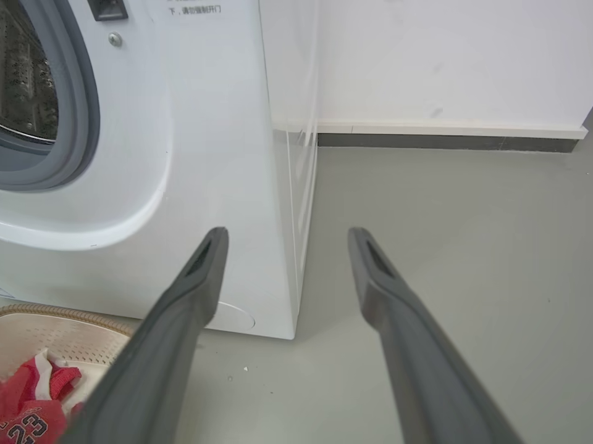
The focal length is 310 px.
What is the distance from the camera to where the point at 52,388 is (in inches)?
17.17

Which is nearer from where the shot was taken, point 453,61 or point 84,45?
point 84,45

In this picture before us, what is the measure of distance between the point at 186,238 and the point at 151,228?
0.118ft

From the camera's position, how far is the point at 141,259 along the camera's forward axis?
1.171 feet

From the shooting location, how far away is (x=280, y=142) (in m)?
0.243

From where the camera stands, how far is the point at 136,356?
0.063 metres

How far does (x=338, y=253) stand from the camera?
0.634m

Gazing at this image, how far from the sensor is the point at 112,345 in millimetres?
421

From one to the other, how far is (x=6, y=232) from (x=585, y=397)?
0.836 m

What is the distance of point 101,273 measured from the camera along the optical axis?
40.0 centimetres

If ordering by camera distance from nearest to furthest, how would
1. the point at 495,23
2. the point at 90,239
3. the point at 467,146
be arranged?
1. the point at 90,239
2. the point at 495,23
3. the point at 467,146

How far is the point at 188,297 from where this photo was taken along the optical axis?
79mm

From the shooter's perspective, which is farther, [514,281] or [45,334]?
[514,281]

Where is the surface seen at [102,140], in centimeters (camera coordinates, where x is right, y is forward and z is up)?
(-17.2, 25.8, 7.2)

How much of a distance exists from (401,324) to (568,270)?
70.3 centimetres

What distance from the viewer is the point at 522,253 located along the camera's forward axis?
61.0 centimetres

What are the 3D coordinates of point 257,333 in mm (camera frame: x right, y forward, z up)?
(-63, 483, -178)

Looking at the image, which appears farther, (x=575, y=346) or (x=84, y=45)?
(x=575, y=346)

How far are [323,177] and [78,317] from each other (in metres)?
0.611

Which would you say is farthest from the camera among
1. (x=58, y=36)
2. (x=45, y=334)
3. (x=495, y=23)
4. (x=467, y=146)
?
(x=467, y=146)

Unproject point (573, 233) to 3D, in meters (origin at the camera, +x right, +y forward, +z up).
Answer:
(0.576, 0.638, -0.024)

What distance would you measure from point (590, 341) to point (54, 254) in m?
0.811

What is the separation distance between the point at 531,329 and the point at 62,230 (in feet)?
2.354
